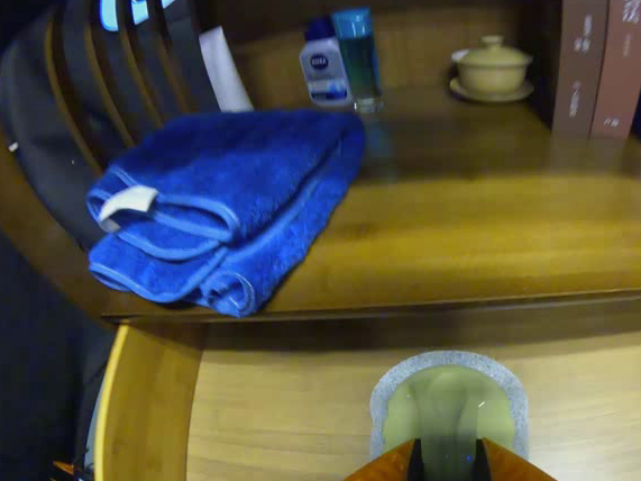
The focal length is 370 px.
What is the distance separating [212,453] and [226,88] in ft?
1.377

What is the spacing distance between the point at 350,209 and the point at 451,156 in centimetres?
9.7

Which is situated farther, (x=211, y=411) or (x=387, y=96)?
(x=387, y=96)

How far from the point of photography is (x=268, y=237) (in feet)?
0.721

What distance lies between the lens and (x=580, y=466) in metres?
0.163

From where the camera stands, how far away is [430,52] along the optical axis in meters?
0.375

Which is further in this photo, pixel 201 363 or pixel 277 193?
pixel 201 363

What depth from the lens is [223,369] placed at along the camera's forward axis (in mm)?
335

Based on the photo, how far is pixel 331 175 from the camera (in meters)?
0.261

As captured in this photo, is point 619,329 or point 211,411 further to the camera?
point 211,411

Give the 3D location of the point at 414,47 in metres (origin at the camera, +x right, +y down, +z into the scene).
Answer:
(0.085, -0.268, 0.377)

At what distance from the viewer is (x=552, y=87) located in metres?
0.245

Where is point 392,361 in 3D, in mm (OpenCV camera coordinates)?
(55, 112, 281)

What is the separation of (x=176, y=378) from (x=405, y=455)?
10.53 inches

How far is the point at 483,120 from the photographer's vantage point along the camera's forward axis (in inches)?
12.17

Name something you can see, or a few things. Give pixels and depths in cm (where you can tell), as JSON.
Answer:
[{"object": "open drawer", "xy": [622, 418], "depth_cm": 17.2}, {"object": "folded blue towel", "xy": [218, 205], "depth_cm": 20.7}, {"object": "saucer", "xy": [476, 97], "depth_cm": 32.6}, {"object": "sponge", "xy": [451, 401]}]

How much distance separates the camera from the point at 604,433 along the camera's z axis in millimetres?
172

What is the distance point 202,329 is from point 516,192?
0.326m
